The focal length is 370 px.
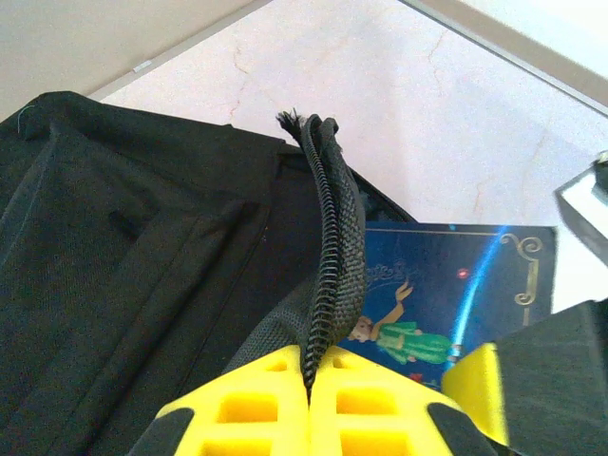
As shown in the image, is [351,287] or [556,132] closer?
[351,287]

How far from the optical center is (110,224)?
0.28m

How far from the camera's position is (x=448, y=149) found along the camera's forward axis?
1.280ft

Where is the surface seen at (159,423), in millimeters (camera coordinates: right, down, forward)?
(-23, 32, 60)

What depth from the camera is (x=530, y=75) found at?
1.455 feet

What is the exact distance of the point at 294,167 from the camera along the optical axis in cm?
32.5

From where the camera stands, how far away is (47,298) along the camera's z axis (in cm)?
23.9

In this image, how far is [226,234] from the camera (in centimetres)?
28.5

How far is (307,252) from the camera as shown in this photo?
290 millimetres

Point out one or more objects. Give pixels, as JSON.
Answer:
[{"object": "blue illustrated book", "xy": [446, 295]}]

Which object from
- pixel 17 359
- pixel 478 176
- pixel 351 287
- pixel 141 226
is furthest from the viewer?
pixel 478 176

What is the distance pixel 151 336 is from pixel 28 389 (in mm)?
73

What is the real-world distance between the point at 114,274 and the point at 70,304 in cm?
3.2

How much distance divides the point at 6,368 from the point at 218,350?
12.2 centimetres

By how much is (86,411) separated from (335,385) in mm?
209

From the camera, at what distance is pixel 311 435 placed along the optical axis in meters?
0.06

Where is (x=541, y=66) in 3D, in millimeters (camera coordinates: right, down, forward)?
(301, -204, 470)

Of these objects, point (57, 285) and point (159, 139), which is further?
point (159, 139)
